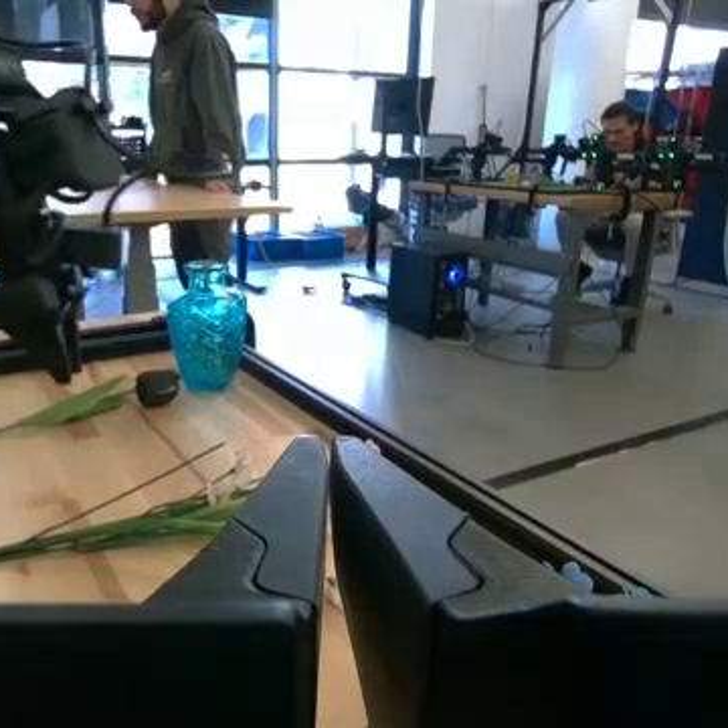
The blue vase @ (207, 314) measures 7.4 cm across.
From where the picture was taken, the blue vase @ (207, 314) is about 63.9 cm away.
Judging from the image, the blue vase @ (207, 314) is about 12.9 cm long.
